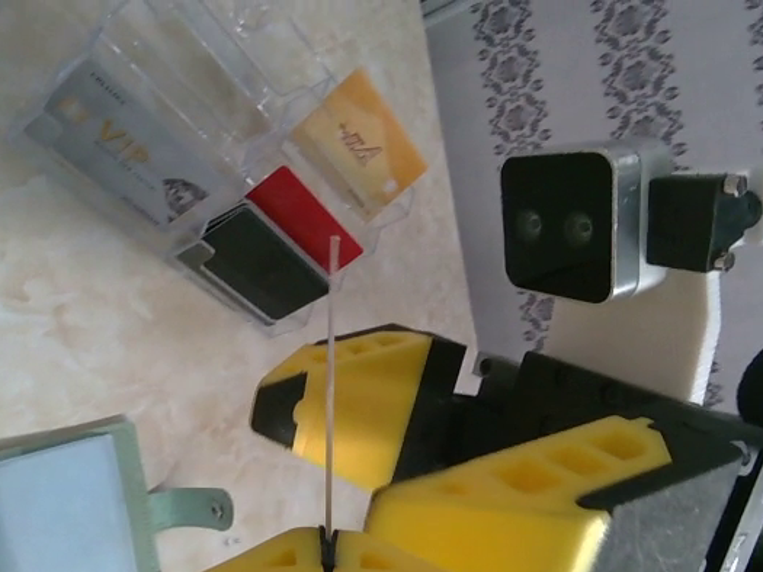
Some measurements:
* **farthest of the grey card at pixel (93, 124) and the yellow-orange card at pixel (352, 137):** the yellow-orange card
